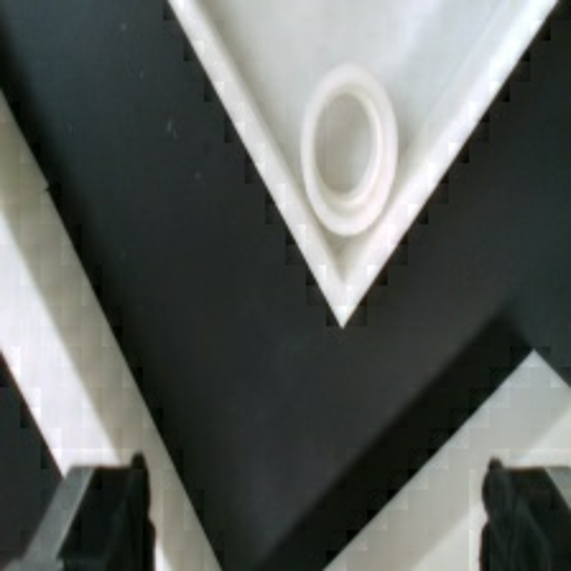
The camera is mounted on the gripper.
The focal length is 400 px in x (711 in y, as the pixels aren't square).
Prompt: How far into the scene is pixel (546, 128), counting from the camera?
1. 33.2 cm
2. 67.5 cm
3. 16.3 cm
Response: 3

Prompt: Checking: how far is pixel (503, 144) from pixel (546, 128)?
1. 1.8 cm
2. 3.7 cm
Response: 1

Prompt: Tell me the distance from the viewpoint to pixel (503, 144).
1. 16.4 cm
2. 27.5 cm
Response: 1

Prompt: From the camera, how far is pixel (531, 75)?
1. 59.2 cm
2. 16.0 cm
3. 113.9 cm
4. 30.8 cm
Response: 2

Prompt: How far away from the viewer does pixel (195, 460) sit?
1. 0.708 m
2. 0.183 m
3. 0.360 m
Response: 2

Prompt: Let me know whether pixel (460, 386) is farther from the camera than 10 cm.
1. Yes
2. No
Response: 1

